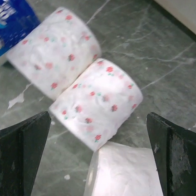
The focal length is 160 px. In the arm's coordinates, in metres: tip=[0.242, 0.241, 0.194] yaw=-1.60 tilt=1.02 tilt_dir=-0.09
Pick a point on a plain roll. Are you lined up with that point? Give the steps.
Plain roll: pixel (126, 171)
Spot straight below the gripper: (96, 114)
Gap right in the image ≈ 0.043 m
Gap up in the image ≈ -0.080 m
Image right, in the arm's axes = (cos(yaw), sin(yaw)) = (cos(-1.60), sin(-1.60)) = (-0.029, -1.000)
Image up, in the arm's axes = (-sin(yaw), cos(yaw)) = (1.000, -0.029)
Move = gap right * image right + gap up * image up = 0.043 * (-0.029, -1.000) + (-0.080) * (1.000, -0.029) = (-0.081, -0.041) m
Target = tip + move = (0.242, 0.241) + (-0.081, -0.041) = (0.161, 0.200) m
Length of the move = sqrt((-0.081)^2 + (-0.041)^2) = 0.091 m
Lined up (within 0.02 m)? 0.091 >= 0.02, so no
